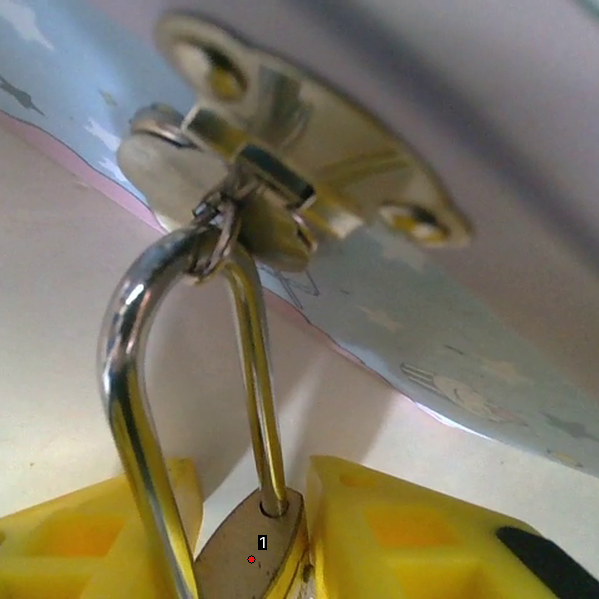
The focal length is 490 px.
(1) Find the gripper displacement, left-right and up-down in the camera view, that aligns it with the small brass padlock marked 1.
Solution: Right: 0.1 centimeters, down: 0.3 centimeters.
